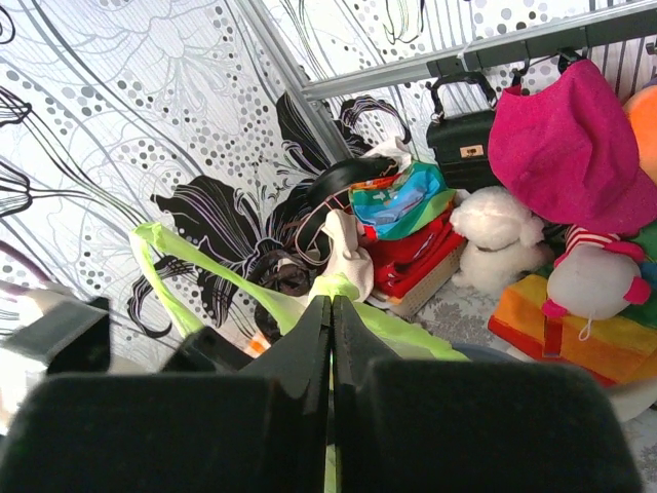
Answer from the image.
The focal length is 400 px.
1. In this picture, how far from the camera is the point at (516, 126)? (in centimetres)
About 49.9 cm
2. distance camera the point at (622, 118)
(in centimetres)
About 45.1 cm
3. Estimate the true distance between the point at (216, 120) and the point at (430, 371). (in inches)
About 34.8 in
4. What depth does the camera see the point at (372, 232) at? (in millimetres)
About 816 mm
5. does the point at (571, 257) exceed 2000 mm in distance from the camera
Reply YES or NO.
NO
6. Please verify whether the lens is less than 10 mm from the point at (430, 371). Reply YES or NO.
NO
